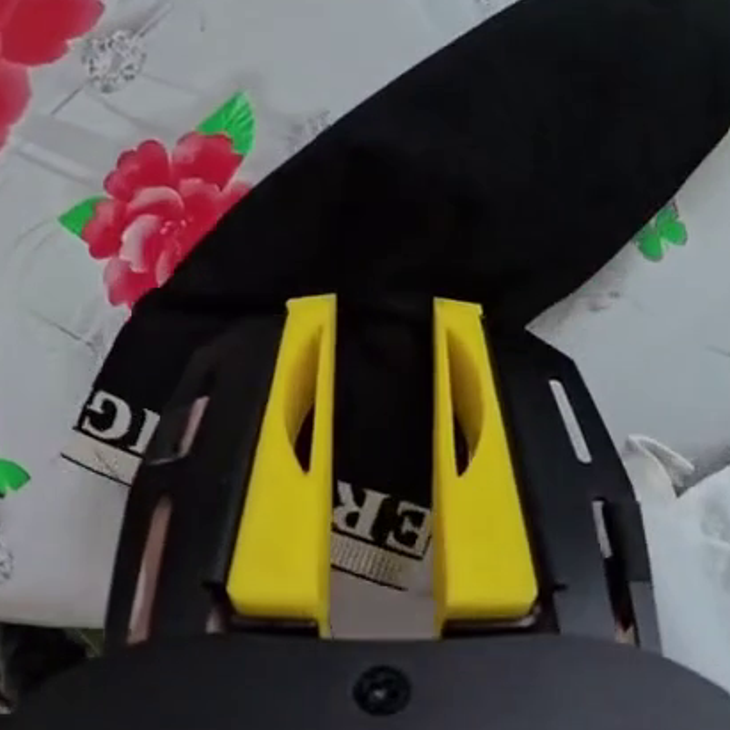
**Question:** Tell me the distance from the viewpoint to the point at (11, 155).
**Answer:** 24.8 cm

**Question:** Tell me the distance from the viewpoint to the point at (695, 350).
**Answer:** 26.1 cm

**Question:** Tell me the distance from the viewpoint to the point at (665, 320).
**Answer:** 26.1 cm

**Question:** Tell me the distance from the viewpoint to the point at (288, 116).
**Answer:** 25.5 cm

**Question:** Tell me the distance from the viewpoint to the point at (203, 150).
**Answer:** 25.4 cm

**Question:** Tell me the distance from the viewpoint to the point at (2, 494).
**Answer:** 25.0 cm

